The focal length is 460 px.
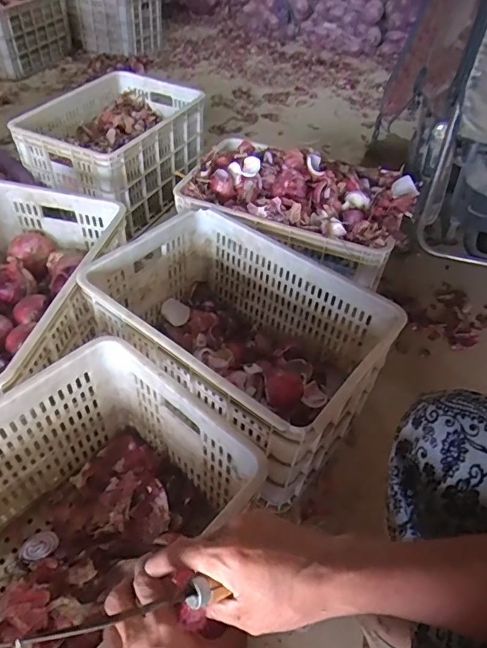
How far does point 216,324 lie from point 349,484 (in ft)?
1.532

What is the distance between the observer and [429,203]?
1.119 m

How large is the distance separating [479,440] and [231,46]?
8.586 feet

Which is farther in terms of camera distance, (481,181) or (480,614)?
(481,181)

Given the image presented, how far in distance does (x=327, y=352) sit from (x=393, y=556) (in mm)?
674

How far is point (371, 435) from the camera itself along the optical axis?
95.5 cm

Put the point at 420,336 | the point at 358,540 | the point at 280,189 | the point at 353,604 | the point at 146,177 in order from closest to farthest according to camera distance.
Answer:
the point at 353,604
the point at 358,540
the point at 280,189
the point at 420,336
the point at 146,177

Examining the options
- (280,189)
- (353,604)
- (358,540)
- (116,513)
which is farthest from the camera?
(280,189)

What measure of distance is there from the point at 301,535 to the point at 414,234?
3.176 feet

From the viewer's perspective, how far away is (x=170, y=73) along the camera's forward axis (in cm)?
223.1

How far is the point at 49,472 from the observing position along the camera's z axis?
0.809 metres

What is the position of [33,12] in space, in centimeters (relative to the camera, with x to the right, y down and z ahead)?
(-90.4, -134.1, 197.3)

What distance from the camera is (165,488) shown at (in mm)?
812

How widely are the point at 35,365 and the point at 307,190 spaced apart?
2.312 ft

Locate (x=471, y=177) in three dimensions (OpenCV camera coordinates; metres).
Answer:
(0.554, -0.356, 1.113)

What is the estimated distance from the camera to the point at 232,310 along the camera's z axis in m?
1.140

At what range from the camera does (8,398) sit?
65.5 cm

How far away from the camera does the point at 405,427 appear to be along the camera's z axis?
47.2cm

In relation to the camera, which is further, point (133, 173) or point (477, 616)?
point (133, 173)

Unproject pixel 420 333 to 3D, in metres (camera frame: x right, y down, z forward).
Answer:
(0.459, 0.024, 1.187)

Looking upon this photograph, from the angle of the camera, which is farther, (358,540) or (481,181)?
(481,181)

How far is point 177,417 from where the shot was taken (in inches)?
28.71

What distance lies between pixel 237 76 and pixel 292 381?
6.305 ft
